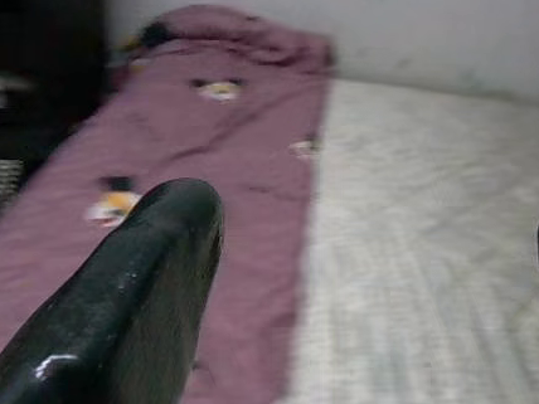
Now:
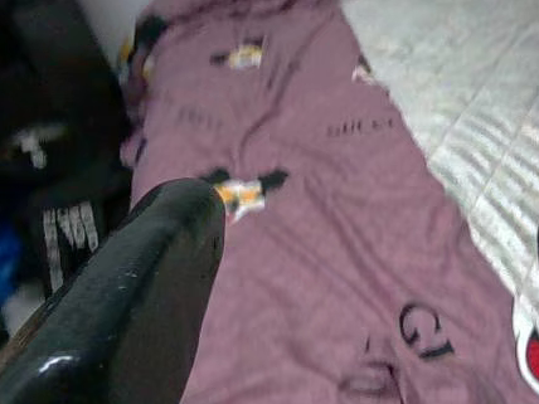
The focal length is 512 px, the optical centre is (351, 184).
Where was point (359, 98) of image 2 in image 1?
[284, 168]
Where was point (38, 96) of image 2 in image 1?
[16, 49]
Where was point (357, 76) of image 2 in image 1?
[293, 148]
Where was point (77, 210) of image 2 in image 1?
[1, 163]
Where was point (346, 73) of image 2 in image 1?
[291, 141]
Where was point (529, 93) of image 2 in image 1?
[434, 224]
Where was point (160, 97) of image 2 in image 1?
[126, 94]
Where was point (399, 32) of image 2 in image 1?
[365, 126]
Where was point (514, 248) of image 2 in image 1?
[322, 354]
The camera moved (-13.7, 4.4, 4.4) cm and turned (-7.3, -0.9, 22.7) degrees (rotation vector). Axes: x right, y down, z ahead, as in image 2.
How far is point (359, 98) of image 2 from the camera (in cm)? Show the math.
Same point in image 1: (284, 168)
Lens distortion: small
Corrected for the turn = (284, 168) rotated by (7.3, 0.9, -22.7) degrees = (278, 130)
Parallax in x = 278 - 359 = -81 px
Pixels from centre = 278 - 351 = -73 px
Depth = (focal length × move right - pixels from centre × move ahead) / parallax = (512 × (-13.7) - (-73) × 4.4) / (-81) = (-7014.4 - (-321.2)) / (-81) = -6693.2 / (-81) = 82.6 cm
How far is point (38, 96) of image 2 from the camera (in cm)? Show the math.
Same point in image 1: (16, 49)
Lens distortion: small
Corrected for the turn = (16, 49) rotated by (7.3, 0.9, -22.7) degrees = (-20, 123)
Parallax in x = -20 - 38 = -58 px
Pixels from centre = -20 - 351 = -371 px
Depth = (focal length × move right - pixels from centre × move ahead) / parallax = (512 × (-13.7) - (-371) × 4.4) / (-58) = (-7014.4 - (-1632.4)) / (-58) = -5382 / (-58) = 92.8 cm
